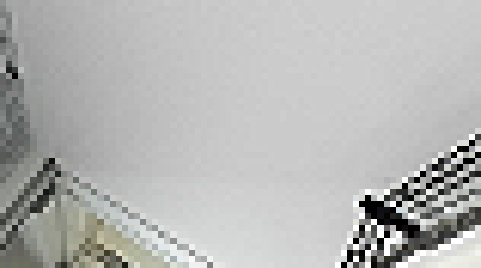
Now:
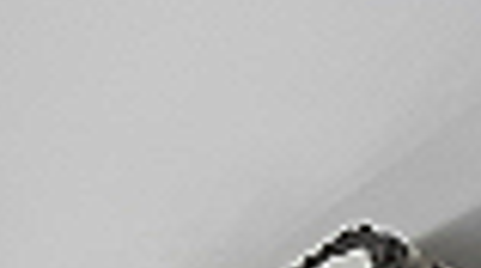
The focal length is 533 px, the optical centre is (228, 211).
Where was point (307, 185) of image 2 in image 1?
out of view
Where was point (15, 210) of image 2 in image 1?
out of view
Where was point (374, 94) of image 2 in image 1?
out of view
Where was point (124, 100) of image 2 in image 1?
out of view
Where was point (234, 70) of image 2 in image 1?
out of view
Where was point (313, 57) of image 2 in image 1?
out of view
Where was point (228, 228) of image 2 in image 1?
out of view
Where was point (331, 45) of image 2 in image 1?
out of view
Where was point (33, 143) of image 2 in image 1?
out of view
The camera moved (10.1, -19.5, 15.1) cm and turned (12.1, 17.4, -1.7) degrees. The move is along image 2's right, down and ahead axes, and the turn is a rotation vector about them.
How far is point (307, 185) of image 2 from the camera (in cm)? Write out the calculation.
In image 1: out of view, so can't triangulate
Depth ≈ 32.5 cm
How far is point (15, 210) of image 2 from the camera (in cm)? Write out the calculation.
In image 1: out of view, so can't triangulate
Depth ≈ 46.6 cm
